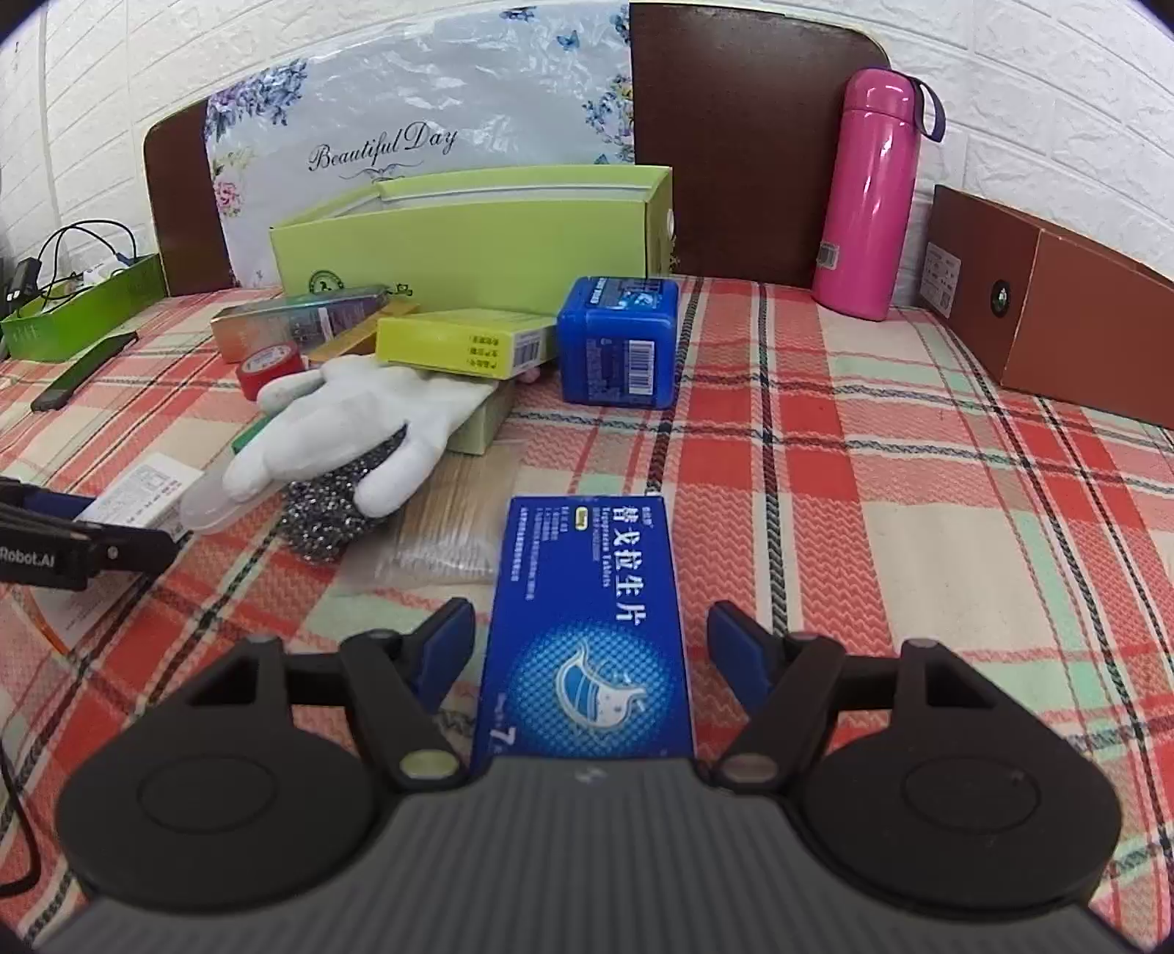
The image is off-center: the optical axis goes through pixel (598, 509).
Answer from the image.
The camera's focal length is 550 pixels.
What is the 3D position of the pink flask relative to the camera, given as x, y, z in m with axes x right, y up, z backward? (0.201, 0.200, -0.316)
